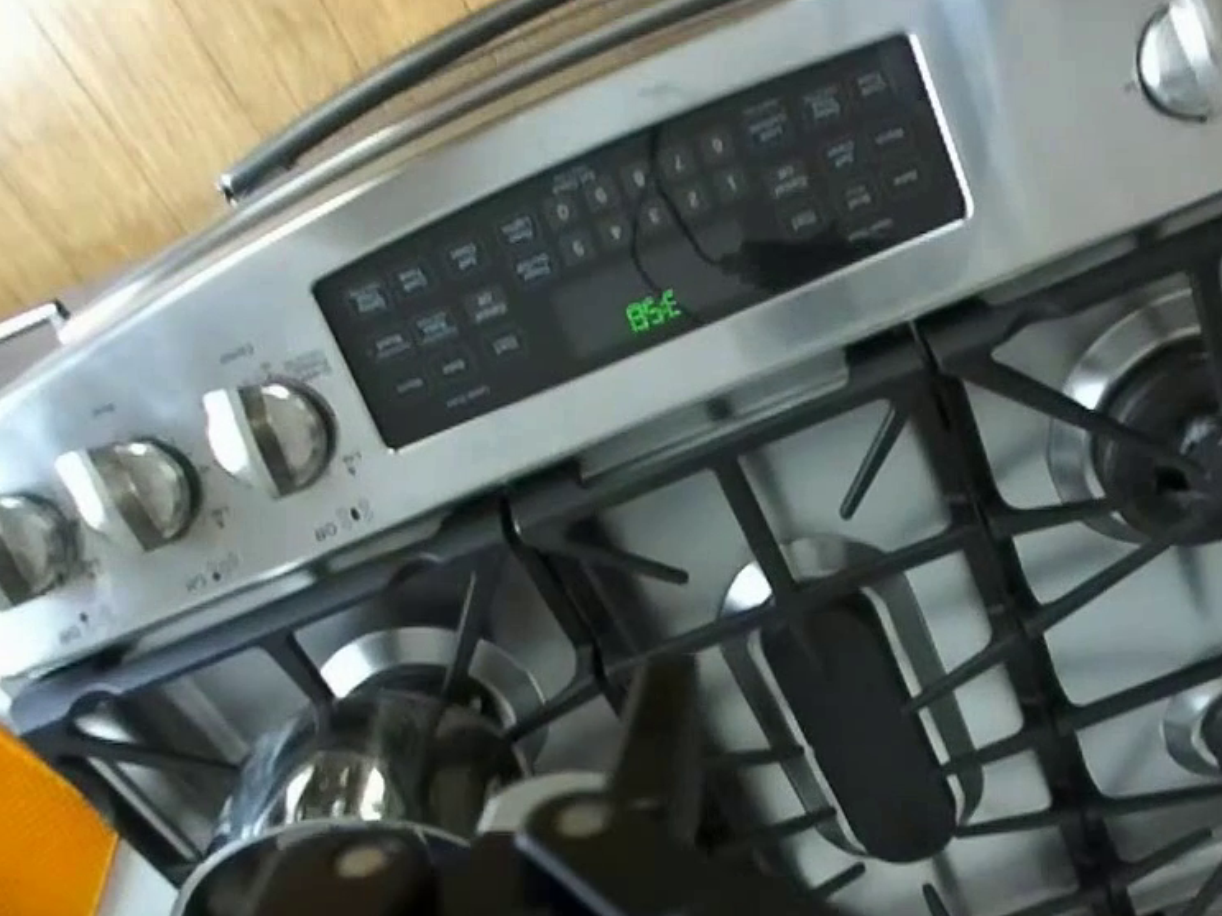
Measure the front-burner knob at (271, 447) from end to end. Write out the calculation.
True size ≈ 5.0 cm
Edge pixels: (261, 384), (279, 495)
Size in the image = √((279 - 261)² + (495 - 384)²) = 112 px
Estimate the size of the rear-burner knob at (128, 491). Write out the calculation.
True size ≈ 5.0 cm
Edge pixels: (119, 442), (139, 550)
Size in the image = √((139 - 119)² + (550 - 442)²) = 110 px
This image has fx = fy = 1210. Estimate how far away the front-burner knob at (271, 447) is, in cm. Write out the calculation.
Distance from the camera = focal length × true size / size in the image = 1210 × 5.0 / 112 = 54.0 cm
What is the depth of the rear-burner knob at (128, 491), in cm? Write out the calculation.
Distance from the camera = focal length × true size / size in the image = 1210 × 5.0 / 110 = 55.0 cm
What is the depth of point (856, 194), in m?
0.548
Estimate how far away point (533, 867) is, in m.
0.111
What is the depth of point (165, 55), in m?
1.278
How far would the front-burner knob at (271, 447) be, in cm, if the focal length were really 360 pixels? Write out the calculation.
Distance from the camera = focal length × true size / size in the image = 360 × 5.0 / 112 = 16.1 cm
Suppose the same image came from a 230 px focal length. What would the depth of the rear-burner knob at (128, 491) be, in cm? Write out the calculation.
Distance from the camera = focal length × true size / size in the image = 230 × 5.0 / 110 = 10.5 cm
